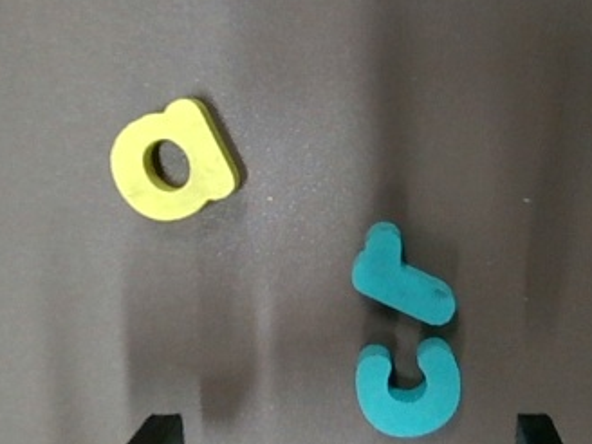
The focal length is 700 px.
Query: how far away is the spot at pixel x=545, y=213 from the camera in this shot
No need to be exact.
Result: 6 inches
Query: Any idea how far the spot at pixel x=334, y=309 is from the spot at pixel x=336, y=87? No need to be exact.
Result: 2 inches
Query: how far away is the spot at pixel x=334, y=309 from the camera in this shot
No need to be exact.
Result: 7 inches
